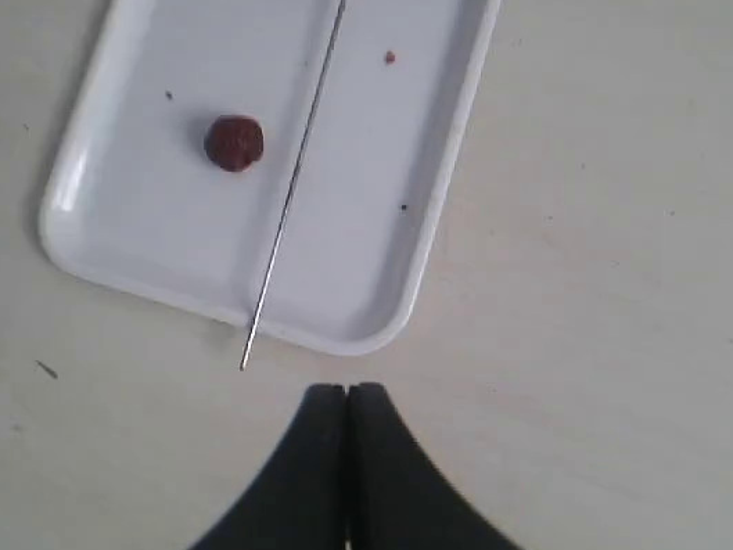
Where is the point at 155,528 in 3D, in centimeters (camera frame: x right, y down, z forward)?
(-9.8, 11.8, 32.4)

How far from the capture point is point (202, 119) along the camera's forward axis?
0.34 meters

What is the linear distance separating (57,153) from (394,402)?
0.21 meters

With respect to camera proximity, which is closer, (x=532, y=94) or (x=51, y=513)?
(x=532, y=94)

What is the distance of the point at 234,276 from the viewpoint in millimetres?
325

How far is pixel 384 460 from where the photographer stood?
0.297ft

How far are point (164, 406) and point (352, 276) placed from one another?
0.11m

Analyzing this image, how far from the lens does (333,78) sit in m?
0.33

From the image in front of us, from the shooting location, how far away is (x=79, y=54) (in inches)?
13.93

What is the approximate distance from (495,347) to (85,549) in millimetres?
215

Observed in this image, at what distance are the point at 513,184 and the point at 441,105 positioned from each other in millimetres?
50

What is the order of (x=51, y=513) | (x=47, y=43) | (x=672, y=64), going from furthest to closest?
(x=47, y=43) > (x=51, y=513) > (x=672, y=64)

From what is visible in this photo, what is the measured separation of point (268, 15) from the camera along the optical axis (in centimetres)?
33.6

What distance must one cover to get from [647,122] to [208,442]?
0.24m

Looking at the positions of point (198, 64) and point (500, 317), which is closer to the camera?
point (500, 317)

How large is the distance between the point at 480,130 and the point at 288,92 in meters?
0.09

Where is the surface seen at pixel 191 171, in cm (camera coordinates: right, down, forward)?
(-8.7, -5.2, 33.4)

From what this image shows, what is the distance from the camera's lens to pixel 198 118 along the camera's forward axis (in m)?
0.34

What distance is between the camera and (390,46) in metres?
0.32

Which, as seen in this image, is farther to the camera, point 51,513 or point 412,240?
point 51,513

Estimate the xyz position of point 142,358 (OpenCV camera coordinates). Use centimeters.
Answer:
(-10.9, 4.0, 33.1)

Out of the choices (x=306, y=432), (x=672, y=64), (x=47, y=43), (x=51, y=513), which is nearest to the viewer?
(x=306, y=432)

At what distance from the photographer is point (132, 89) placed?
0.34 m
